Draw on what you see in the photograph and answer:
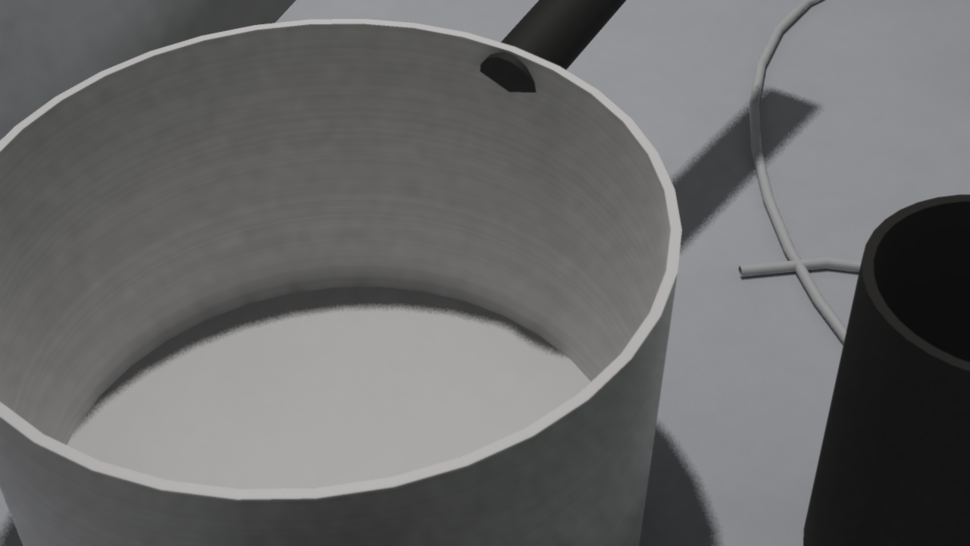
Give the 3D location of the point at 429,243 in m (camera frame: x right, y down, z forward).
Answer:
(-0.020, -0.010, 0.522)

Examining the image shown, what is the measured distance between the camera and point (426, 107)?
485mm

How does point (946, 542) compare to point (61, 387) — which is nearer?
point (946, 542)

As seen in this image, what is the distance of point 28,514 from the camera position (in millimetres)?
370

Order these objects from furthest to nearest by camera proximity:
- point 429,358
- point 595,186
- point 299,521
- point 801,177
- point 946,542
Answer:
point 801,177
point 429,358
point 595,186
point 946,542
point 299,521

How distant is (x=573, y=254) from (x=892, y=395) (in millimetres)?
136

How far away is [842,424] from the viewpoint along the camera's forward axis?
0.40 meters

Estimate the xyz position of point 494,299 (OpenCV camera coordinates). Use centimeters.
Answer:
(0.3, 0.9, 52.5)

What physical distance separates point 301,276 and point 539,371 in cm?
9.6

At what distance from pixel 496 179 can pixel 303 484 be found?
119 mm

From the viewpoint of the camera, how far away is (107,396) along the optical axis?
1.637 ft

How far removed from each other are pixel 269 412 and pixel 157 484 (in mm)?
168

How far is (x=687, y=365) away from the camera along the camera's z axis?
51.4 centimetres

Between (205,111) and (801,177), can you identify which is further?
(801,177)

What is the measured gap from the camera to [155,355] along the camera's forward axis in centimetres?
51.4

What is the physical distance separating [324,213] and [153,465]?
10.7 cm

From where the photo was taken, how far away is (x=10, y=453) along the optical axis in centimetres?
35.2

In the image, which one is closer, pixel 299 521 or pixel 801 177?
pixel 299 521

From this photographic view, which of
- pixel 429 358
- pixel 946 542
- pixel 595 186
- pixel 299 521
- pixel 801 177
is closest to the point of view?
pixel 299 521

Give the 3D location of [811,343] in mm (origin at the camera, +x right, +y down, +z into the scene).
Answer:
(117, 25, 521)

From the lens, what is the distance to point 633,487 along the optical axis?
1.326ft

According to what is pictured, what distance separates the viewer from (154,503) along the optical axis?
12.94 inches

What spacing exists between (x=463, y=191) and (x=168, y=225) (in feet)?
0.33
